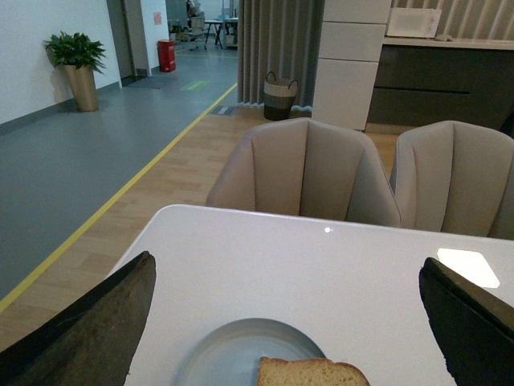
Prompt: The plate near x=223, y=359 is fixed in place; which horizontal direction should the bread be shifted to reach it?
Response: Left

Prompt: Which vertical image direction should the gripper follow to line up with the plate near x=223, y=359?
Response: Down

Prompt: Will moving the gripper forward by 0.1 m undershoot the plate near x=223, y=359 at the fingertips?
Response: Yes

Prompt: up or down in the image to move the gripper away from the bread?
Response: Up

